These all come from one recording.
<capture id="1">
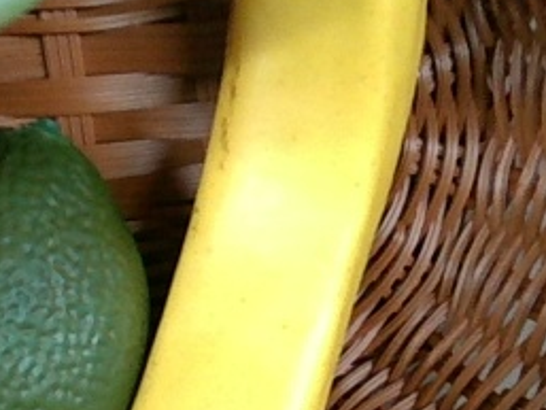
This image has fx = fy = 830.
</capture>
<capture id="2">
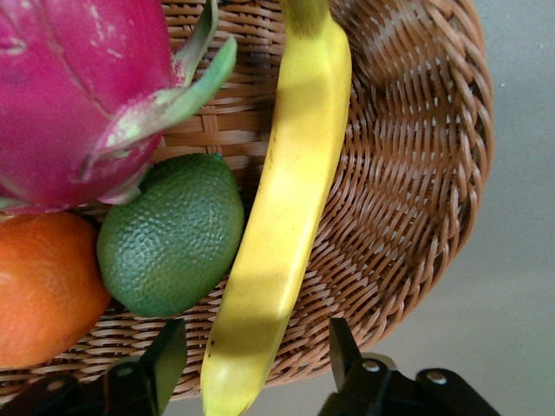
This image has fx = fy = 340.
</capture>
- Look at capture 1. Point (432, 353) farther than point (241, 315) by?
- 45 millimeters
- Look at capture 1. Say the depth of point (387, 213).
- 193 millimeters
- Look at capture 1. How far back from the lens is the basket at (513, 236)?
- 185 millimeters
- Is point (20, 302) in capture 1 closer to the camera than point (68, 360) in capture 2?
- Yes
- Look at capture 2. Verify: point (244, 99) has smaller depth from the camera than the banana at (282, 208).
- No
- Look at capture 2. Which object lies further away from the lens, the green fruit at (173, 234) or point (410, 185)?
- Point (410, 185)
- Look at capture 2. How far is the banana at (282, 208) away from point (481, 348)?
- 234 millimeters
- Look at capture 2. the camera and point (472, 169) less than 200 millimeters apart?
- Yes
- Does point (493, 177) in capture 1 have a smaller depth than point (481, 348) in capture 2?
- Yes
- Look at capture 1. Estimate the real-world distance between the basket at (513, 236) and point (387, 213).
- 28 millimeters
